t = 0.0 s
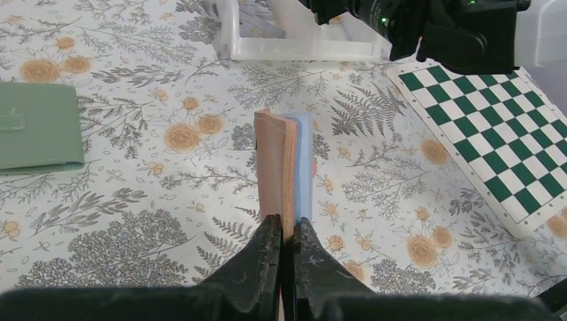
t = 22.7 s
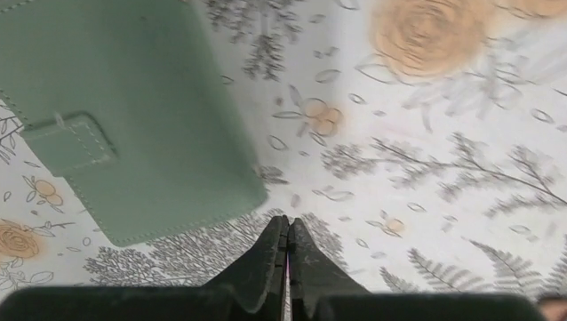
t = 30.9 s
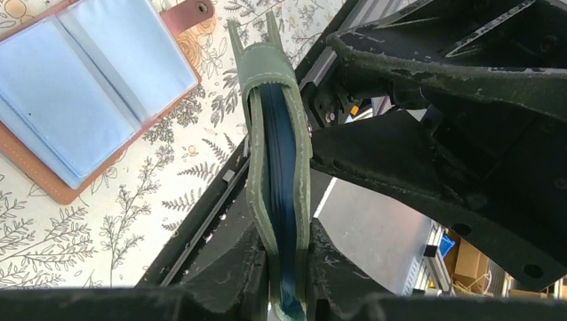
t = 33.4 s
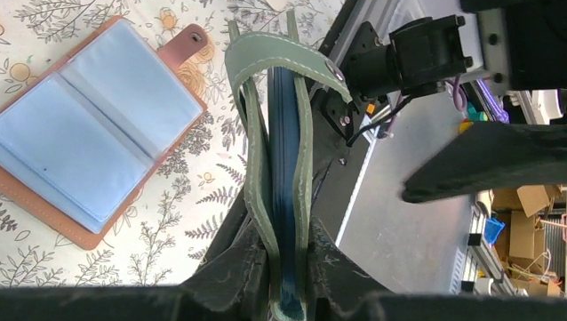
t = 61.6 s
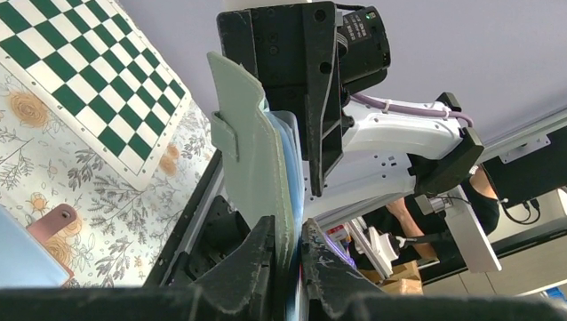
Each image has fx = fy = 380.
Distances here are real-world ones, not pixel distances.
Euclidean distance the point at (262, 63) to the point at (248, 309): 205 mm
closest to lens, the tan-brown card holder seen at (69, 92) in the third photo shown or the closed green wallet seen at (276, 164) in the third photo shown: the closed green wallet
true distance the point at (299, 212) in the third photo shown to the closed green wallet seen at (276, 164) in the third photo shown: 17 mm
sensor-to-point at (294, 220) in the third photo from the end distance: 115 mm
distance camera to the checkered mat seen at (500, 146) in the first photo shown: 624 mm
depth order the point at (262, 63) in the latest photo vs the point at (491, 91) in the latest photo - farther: the point at (491, 91) in the latest photo
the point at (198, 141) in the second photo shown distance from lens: 151 mm
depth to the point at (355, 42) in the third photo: 120 mm
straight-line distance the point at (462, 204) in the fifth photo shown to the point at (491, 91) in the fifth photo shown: 391 mm
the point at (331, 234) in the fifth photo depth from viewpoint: 1141 mm
